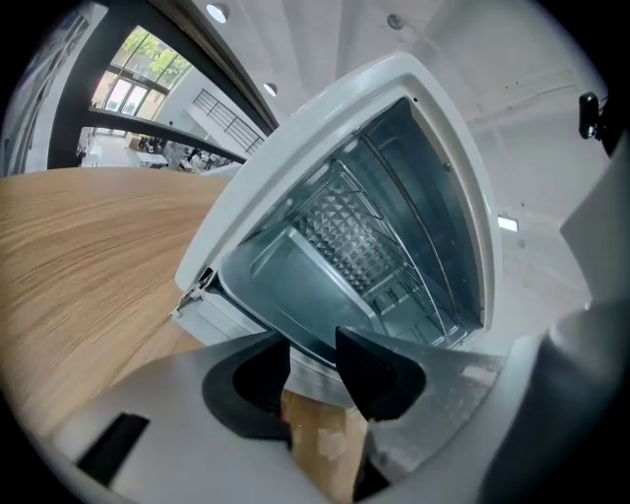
| nearest pick (the point at column 245, row 220, the point at column 277, row 133) | The point at column 277, row 133 |
| the point at column 344, row 271 camera depth | 38 cm |
| camera proximity the point at column 360, row 259 vs the point at column 223, row 230 | The point at column 223, row 230 |
| straight-line distance the point at column 406, row 283 to the point at column 262, row 180 | 38 cm |
| dist the point at column 245, row 220 to the point at column 344, row 271 | 32 cm |
